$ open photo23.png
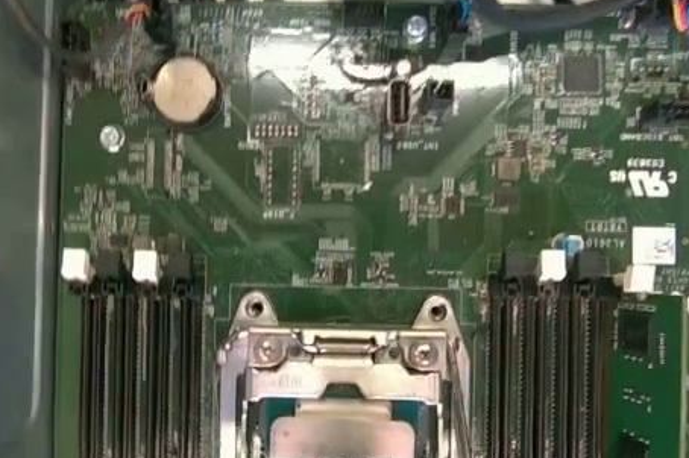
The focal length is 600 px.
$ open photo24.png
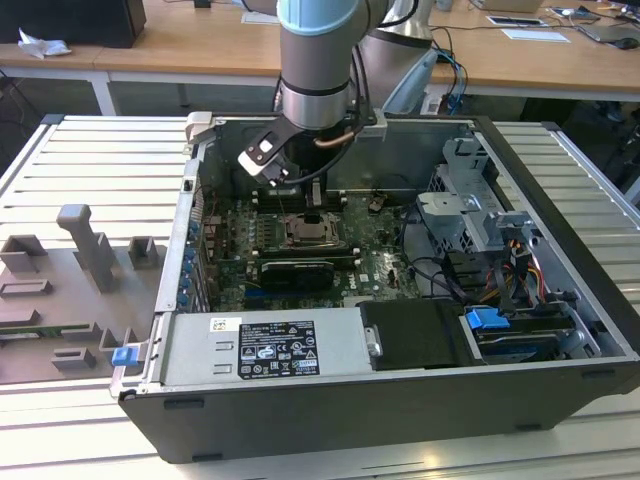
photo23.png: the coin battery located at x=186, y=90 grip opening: 21mm.
